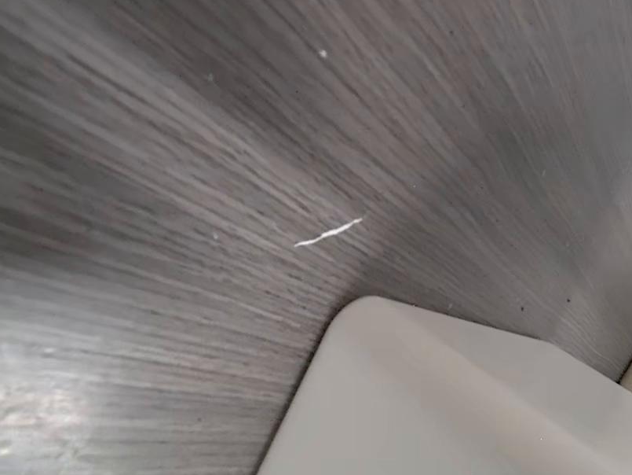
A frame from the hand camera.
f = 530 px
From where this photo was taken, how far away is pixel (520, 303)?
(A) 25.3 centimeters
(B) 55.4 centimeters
A
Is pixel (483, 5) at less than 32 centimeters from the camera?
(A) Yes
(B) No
A
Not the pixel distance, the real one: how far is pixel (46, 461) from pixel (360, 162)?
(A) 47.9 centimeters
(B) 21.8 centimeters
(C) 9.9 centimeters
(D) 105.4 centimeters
C
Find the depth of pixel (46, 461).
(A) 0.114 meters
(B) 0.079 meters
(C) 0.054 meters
A
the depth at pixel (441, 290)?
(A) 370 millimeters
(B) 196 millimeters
B
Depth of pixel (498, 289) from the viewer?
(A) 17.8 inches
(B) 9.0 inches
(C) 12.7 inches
B
